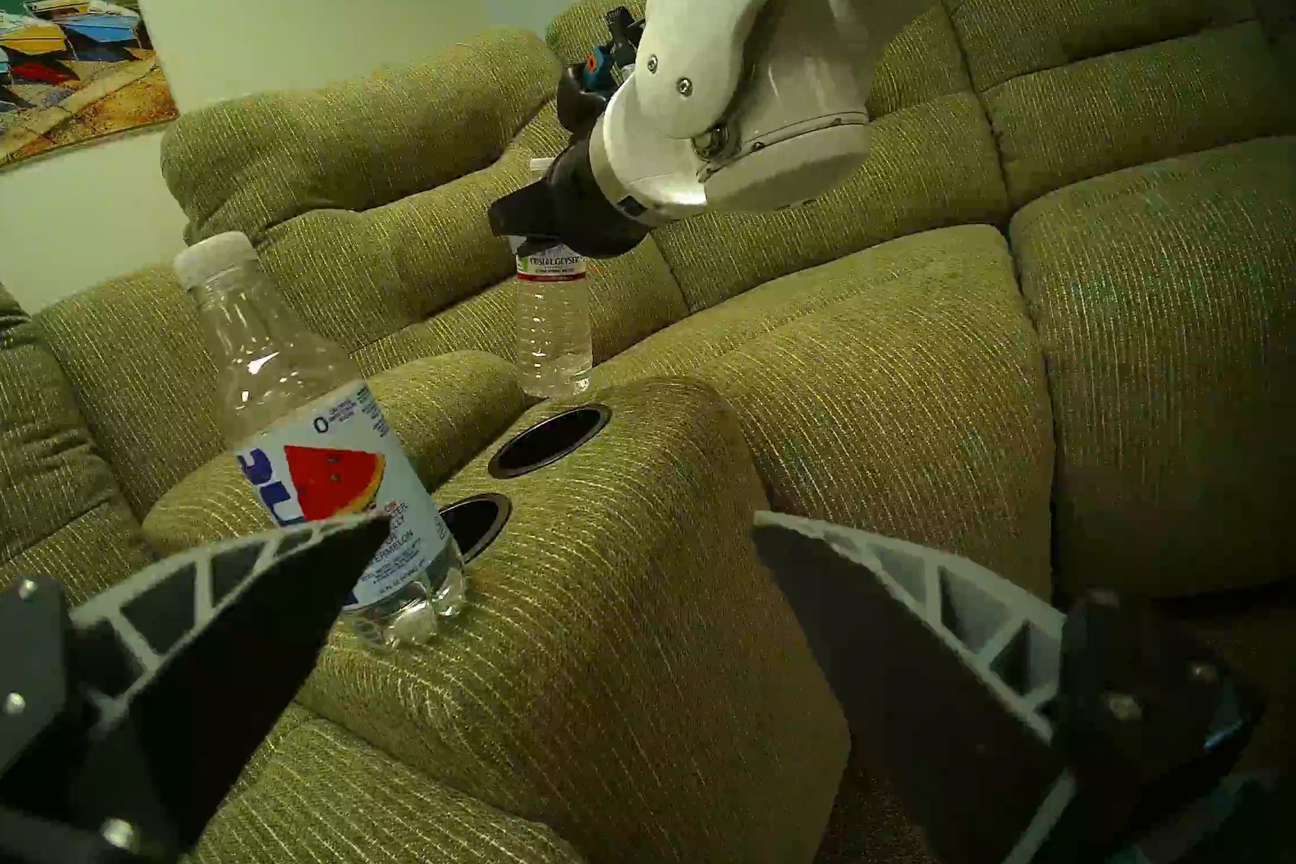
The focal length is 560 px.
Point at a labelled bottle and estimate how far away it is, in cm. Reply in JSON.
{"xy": [315, 446], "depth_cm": 22.9}
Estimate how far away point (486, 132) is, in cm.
96.8
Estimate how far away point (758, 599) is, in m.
0.405
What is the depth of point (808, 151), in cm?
20.9
